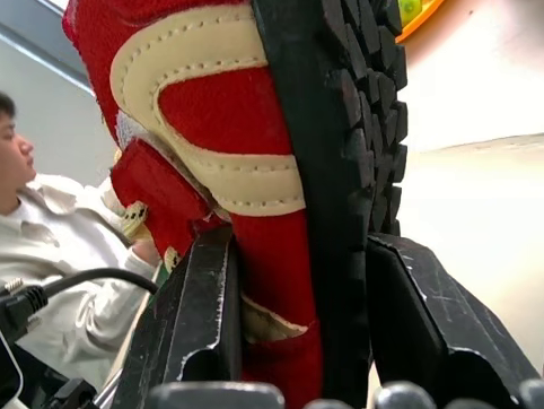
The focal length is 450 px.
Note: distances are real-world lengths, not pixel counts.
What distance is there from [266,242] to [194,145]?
21 millimetres

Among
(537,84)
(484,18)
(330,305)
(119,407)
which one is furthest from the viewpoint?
(484,18)

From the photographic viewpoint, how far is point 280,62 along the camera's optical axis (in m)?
0.067

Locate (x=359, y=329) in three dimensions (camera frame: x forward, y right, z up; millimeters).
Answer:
(83, 17, -23)

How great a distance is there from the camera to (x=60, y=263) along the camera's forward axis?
0.851 m

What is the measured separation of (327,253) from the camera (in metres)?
0.078

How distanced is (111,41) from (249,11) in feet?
0.083

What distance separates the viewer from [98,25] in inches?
2.98

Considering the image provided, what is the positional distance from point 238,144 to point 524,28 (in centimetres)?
33.8

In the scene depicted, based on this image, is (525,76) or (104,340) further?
(104,340)

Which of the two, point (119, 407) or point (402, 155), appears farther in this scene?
point (402, 155)

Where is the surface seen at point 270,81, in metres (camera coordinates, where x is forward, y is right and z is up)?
(0.069, 0.000, 0.019)

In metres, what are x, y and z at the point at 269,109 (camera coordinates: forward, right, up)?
(0.071, 0.000, 0.015)

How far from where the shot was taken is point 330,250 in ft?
0.254

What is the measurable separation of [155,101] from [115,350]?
83.7 centimetres

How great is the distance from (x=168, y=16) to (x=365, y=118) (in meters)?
0.037

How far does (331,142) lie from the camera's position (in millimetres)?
70

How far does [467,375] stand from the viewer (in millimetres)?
60

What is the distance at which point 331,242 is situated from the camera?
77 millimetres

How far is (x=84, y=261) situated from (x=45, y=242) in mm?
82

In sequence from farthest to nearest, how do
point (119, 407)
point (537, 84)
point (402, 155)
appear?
point (537, 84)
point (402, 155)
point (119, 407)

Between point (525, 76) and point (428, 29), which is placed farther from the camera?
point (428, 29)

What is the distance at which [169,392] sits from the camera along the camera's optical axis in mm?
49
